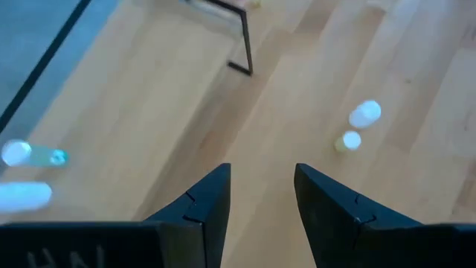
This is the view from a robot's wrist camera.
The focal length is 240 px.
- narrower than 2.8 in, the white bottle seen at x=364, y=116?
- yes
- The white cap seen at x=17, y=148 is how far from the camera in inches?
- 10.3 in
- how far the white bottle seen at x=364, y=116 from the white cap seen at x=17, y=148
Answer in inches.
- 18.2 in
